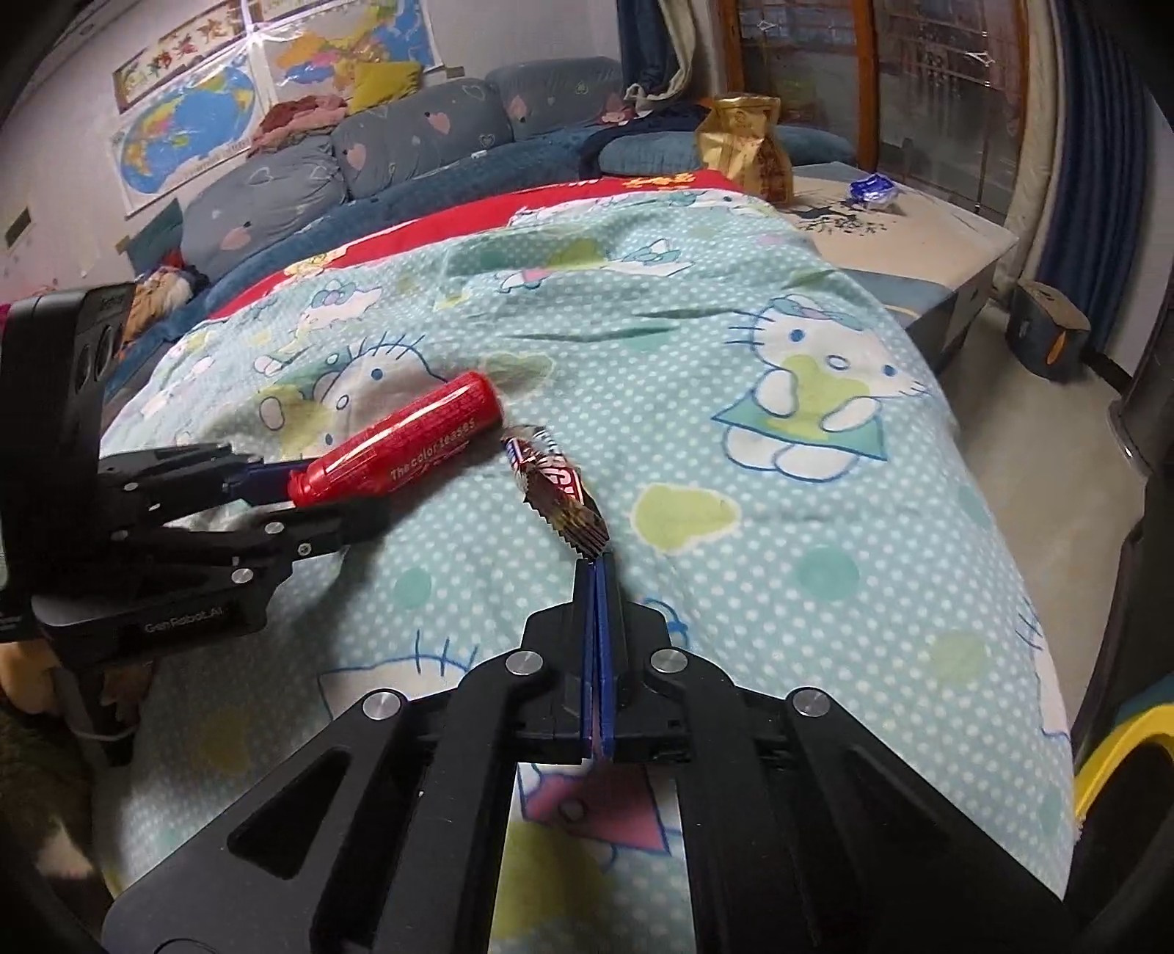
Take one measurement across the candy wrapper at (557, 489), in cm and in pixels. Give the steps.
Actual span ~ 1.8 cm
Edges: (530, 504), (580, 477)
Apparent span = sqrt((580 - 530)**2 + (504 - 477)**2) = 57 px
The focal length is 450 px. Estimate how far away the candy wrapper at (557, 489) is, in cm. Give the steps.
Distance from the camera = focal length * actual span / apparent span = 450 * 1.8 / 57 = 14.2 cm
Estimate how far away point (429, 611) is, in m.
0.138
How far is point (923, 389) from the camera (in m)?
0.164
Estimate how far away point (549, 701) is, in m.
0.075
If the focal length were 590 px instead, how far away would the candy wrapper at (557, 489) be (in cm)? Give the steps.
Distance from the camera = focal length * actual span / apparent span = 590 * 1.8 / 57 = 18.6 cm
